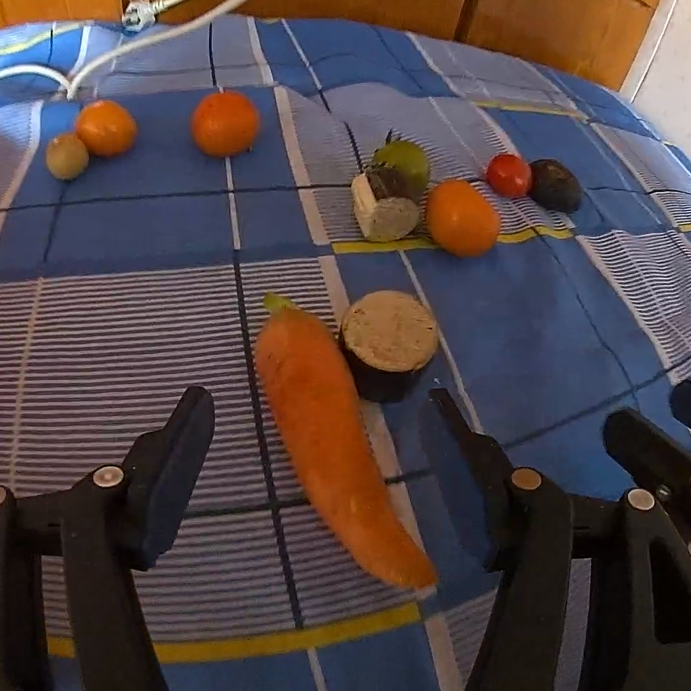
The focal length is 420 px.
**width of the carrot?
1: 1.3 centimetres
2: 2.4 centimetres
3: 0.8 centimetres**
2

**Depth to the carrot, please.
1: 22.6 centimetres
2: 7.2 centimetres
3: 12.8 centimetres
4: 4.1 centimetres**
3

